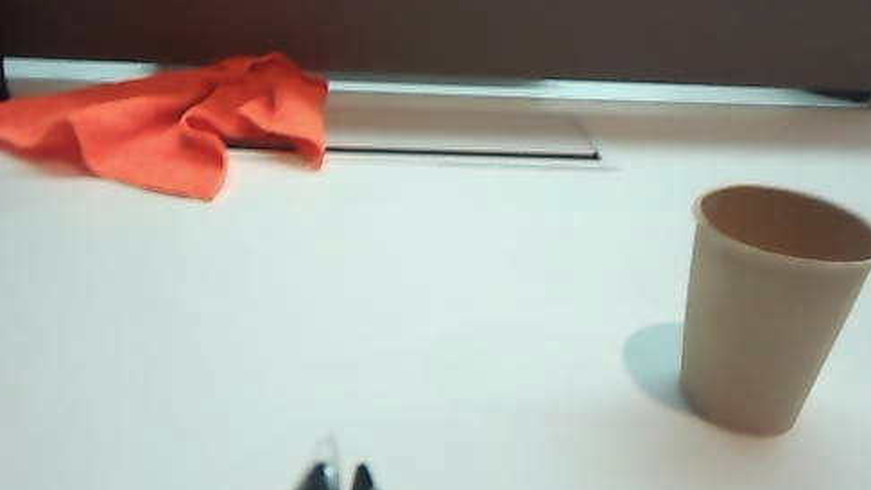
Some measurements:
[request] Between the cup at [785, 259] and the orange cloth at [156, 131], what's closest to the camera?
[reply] cup
